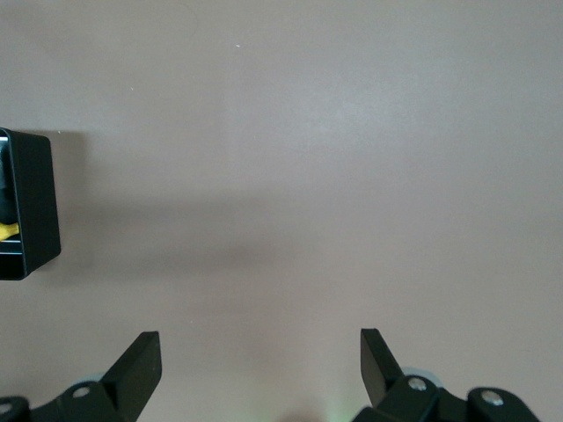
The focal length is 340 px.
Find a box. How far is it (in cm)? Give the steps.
Location: (31, 202)
Opposite edges: (30, 134), (30, 273)
Apparent span = 273 − 134 = 139 px
Real span ≈ 22.9 cm
Depth = focal length × real span ÷ apparent span = 340 × 22.9 ÷ 139 = 56.0 cm
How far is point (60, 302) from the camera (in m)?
0.664
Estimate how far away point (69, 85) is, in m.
0.589
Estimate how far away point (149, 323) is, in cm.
66.8
